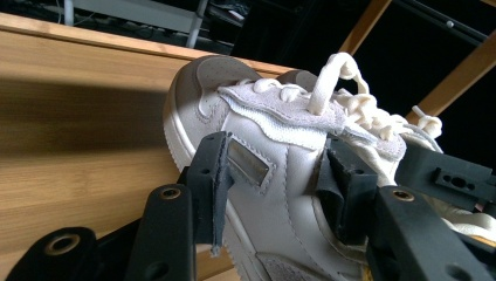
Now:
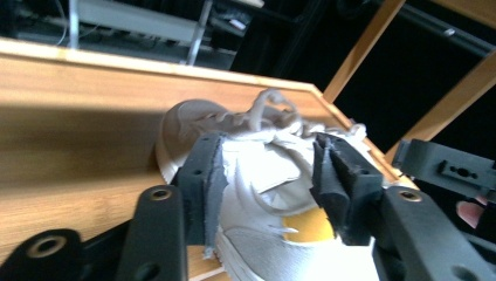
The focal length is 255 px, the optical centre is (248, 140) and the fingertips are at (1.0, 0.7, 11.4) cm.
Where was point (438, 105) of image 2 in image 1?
[437, 88]
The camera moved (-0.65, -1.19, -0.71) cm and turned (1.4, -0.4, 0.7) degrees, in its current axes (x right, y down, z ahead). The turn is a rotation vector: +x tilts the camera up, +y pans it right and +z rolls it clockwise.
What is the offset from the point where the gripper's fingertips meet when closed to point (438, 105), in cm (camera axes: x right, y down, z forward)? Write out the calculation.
In image 1: (437, 88)
Lens distortion: small, but the shift is too small to rely on once the turn is undone
Depth by eye: about 28.0 cm
Right of the camera: about 21.1 cm
Down from the camera: about -3.9 cm
From the fingertips = (right, down, depth) - fingertips = (21.1, -3.9, 28.0) - (1.0, 0.7, 11.4) = (20.1, -4.6, 16.6) cm
Between the fingers? no
